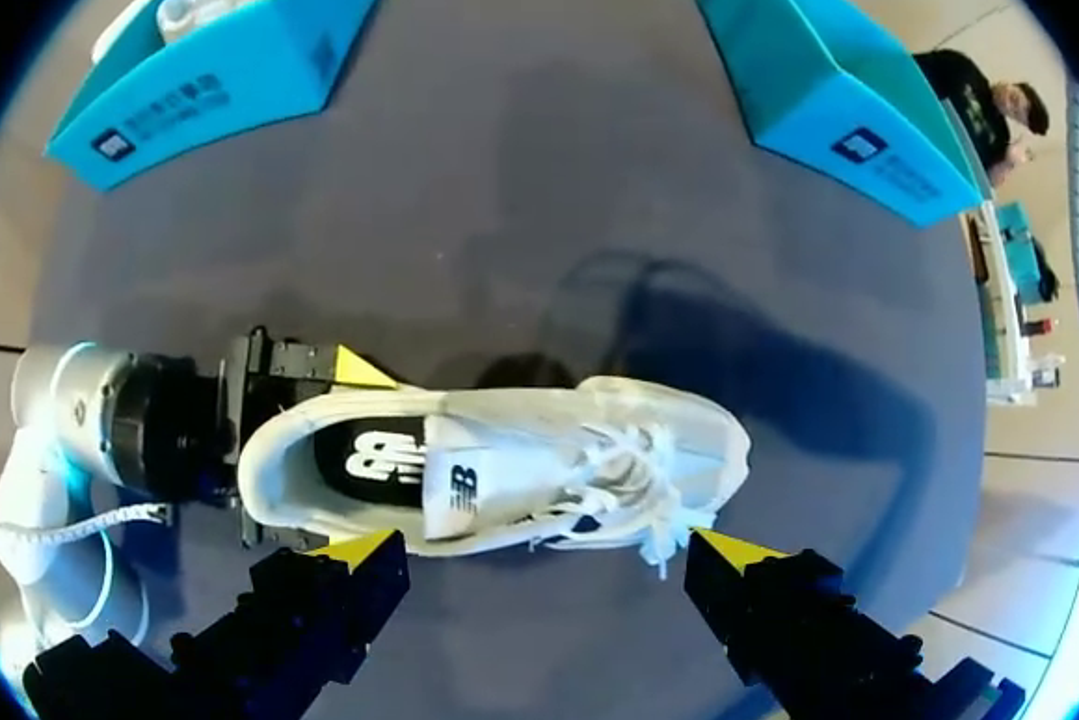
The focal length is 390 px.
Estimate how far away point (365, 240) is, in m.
0.244
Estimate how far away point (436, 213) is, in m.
0.252
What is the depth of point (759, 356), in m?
0.290
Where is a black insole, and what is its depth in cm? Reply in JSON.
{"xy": [367, 456], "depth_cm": 20.1}
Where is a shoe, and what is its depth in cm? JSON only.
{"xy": [611, 464], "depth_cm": 19.0}
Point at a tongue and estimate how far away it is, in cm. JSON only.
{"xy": [488, 479], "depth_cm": 17.3}
